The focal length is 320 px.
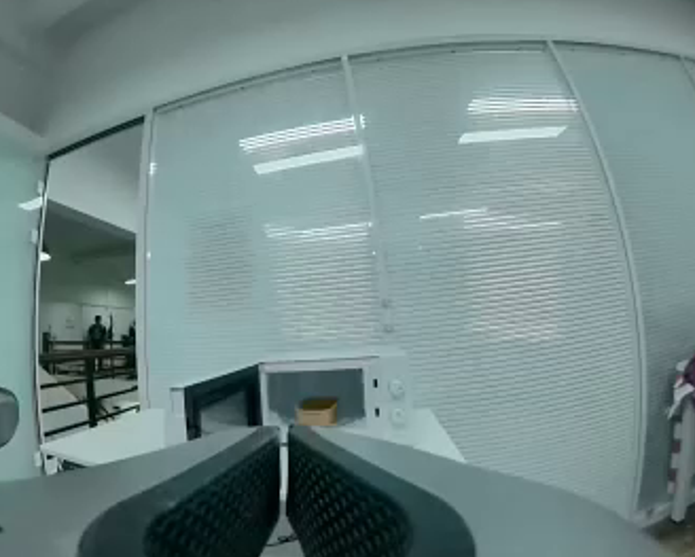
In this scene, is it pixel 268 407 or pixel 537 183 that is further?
pixel 537 183

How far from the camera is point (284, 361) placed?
88.2cm

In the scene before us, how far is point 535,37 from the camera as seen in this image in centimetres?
134.8

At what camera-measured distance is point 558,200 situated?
4.170ft

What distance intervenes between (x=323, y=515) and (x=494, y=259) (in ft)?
4.321

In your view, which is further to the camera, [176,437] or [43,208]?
[43,208]

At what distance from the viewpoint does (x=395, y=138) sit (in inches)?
53.45

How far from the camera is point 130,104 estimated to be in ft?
4.847

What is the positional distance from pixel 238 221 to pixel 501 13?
1.787 metres

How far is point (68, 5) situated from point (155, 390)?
2.842m

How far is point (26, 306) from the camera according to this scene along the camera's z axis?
1.345m

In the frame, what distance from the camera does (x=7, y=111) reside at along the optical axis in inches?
53.48

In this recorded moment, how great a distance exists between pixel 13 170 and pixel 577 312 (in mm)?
3122

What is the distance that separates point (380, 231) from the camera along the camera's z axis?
129.8 cm

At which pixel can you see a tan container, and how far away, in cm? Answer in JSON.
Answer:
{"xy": [318, 411], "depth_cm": 91.3}

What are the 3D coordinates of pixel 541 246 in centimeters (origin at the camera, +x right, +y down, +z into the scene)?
(79.6, -12.5, 124.9)

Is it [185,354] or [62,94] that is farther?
[62,94]

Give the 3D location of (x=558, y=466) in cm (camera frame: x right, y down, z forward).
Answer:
(88.6, 75.5, 112.4)
